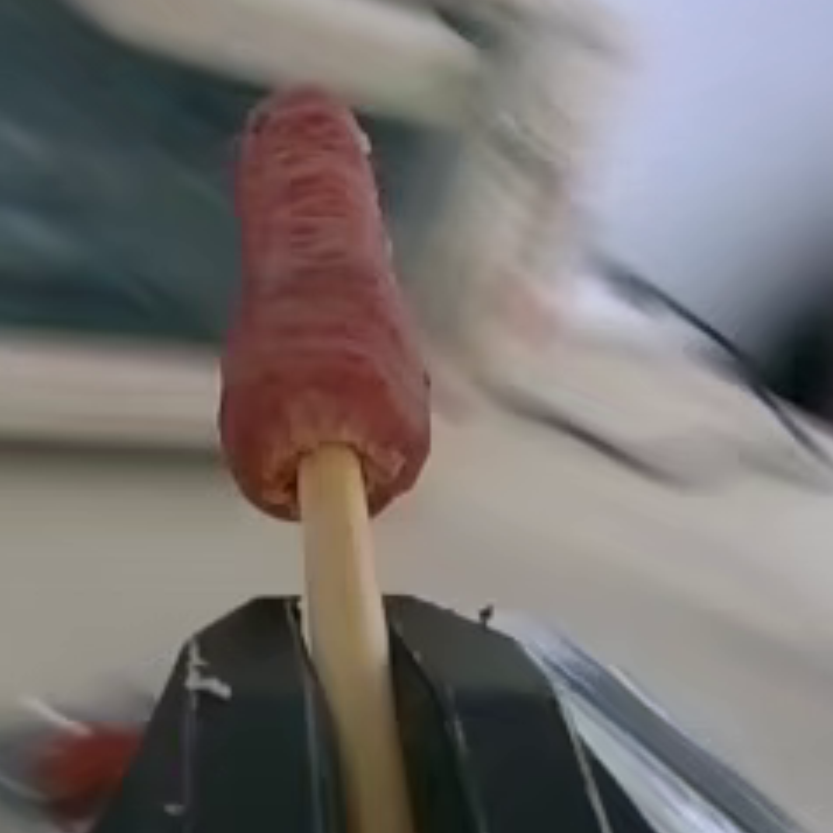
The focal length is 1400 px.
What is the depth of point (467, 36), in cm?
47.0
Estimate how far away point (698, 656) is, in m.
0.482
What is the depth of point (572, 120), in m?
0.513
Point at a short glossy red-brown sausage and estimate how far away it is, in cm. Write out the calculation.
Pixel: (323, 309)
Edge pixels: (236, 306), (407, 306)
Size in the image = 407 - 236 = 171 px
Real size: about 1.6 cm
Depth = focal length * real size / size in the image = 1400 * 1.6 / 171 = 13.1 cm
